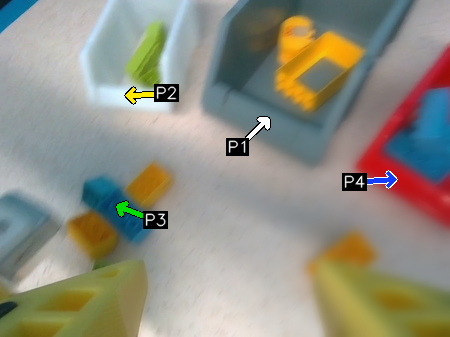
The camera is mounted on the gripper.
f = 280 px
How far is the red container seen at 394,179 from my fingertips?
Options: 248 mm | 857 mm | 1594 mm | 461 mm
248 mm
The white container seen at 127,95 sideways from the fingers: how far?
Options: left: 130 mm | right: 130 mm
left: 130 mm
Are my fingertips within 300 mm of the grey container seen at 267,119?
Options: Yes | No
Yes
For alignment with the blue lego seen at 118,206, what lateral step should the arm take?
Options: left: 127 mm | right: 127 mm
left: 127 mm
